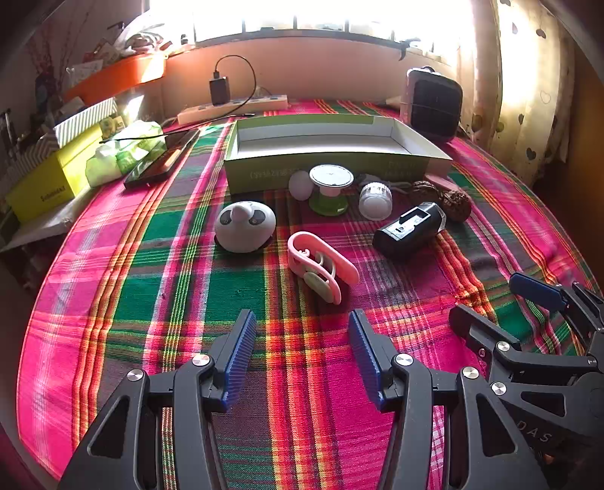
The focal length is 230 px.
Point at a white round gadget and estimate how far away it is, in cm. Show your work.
Location: (244, 225)
Edge pixels: (245, 201), (245, 252)
Apparent size = 252 - 201 = 51 px
Actual size ≈ 3.6 cm
Depth = focal length * actual size / apparent size = 230 * 3.6 / 51 = 16.2 cm
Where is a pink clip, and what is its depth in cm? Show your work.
Location: (302, 244)
Edge pixels: (305, 281), (333, 248)
Apparent size = sqrt((333 - 305)^2 + (281 - 248)^2) = 43 px
Actual size ≈ 2.6 cm
Depth = focal length * actual size / apparent size = 230 * 2.6 / 43 = 13.9 cm
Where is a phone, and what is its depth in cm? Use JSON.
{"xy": [158, 166], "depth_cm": 24.7}
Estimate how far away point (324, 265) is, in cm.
13.8
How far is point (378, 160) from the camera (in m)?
0.197
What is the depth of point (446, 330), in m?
0.118
